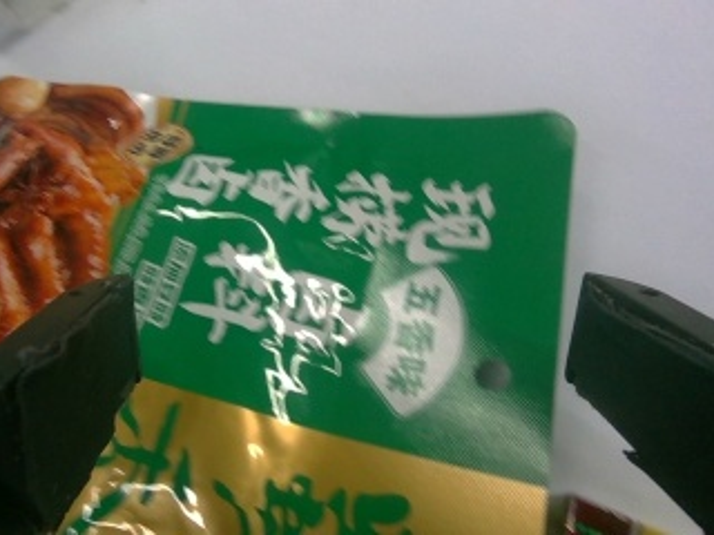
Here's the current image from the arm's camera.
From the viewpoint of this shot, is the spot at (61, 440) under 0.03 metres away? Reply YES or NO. NO
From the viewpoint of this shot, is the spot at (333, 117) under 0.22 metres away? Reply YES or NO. YES
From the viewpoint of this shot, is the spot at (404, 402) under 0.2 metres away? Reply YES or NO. YES
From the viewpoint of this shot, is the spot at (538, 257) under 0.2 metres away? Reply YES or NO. YES
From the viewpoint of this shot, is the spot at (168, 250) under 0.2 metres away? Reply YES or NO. YES
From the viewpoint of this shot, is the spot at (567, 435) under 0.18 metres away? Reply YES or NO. YES
